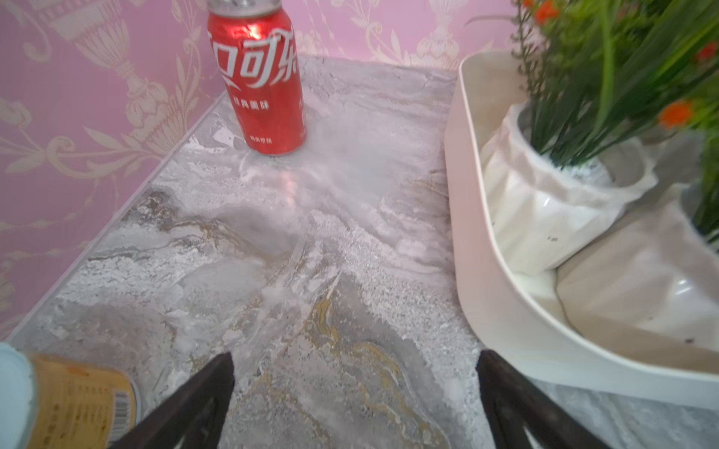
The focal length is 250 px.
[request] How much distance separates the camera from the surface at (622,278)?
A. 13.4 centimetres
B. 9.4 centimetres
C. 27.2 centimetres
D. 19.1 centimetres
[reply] A
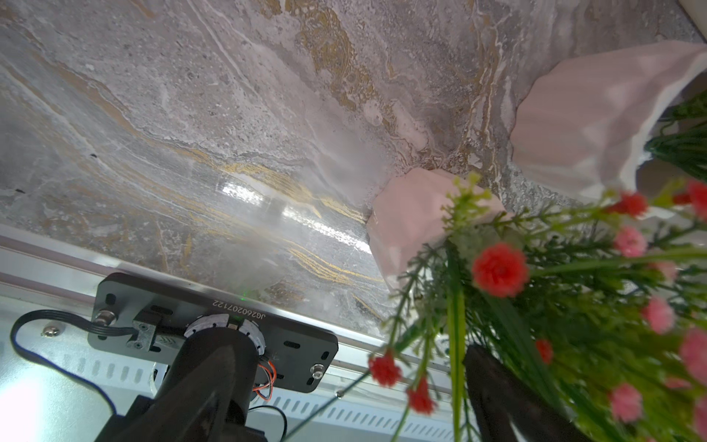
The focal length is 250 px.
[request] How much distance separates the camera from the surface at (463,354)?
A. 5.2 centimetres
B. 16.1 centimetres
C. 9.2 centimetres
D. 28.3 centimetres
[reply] C
